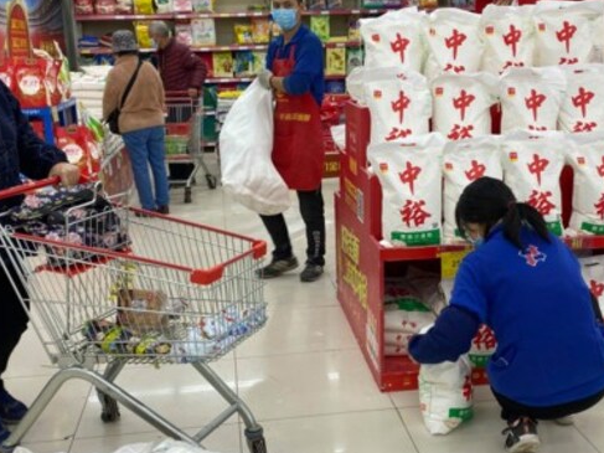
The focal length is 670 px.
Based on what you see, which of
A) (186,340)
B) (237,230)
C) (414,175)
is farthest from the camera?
(237,230)

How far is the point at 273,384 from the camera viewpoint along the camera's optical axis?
295 cm

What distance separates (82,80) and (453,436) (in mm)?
5732

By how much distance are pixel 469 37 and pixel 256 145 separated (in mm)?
1433

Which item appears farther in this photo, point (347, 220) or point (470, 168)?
point (347, 220)

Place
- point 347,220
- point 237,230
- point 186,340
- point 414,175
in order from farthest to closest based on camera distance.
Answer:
1. point 237,230
2. point 347,220
3. point 414,175
4. point 186,340

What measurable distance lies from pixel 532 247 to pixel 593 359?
17.1 inches

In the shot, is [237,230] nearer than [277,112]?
No

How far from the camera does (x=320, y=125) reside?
397cm

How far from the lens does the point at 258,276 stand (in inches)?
89.9

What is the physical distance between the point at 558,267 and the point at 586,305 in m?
0.17

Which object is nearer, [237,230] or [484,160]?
[484,160]

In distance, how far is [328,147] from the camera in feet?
21.7

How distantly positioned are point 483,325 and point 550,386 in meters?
0.59

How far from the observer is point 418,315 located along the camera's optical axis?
296cm

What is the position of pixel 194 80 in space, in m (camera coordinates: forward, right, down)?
(6.93, -1.11, -1.51)

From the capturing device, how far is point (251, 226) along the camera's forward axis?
563 centimetres

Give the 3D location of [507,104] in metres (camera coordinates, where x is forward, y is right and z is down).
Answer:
(2.76, 0.85, -0.50)

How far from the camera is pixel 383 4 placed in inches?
356

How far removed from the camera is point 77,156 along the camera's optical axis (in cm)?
478

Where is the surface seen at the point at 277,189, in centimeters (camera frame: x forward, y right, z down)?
(386, -14, -21)

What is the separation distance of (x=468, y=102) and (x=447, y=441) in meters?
1.34

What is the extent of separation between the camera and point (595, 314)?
7.71ft
